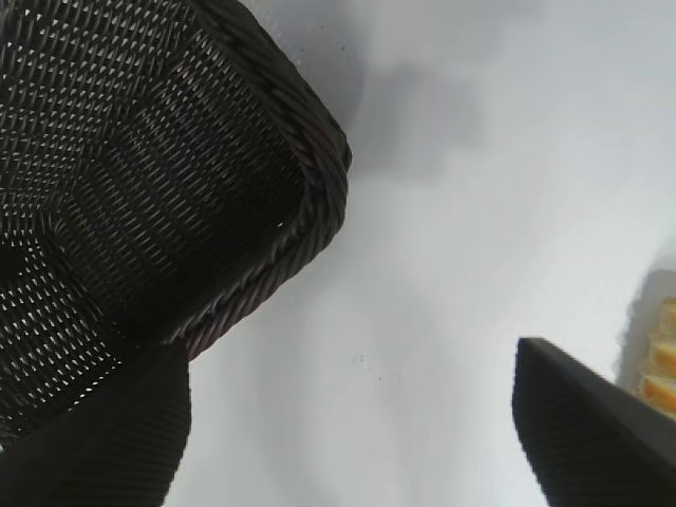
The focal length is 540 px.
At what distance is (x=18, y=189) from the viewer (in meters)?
0.344

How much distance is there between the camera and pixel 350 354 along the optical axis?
324 millimetres

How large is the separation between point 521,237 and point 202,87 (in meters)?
0.214

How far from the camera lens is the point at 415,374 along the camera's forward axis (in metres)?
0.312

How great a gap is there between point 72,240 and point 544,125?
1.014ft

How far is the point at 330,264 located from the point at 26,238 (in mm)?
206

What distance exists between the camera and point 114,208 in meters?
0.368

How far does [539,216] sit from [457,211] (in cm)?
4.2

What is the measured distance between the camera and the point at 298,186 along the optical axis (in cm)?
32.5

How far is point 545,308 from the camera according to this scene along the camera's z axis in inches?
11.39

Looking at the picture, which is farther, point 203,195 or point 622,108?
point 203,195

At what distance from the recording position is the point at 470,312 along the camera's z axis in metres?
0.302

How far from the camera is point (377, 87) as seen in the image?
1.033 ft

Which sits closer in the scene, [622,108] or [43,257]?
[622,108]

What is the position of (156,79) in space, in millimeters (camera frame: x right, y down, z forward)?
(-119, -105, 351)

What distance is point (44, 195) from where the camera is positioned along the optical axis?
0.361 meters

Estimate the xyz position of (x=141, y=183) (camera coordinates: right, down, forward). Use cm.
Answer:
(-13.3, -3.9, 36.1)

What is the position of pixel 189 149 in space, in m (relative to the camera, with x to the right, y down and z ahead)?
(-0.097, -0.059, 0.348)

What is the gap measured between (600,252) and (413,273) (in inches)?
3.83

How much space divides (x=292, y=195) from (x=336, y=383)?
0.117 m
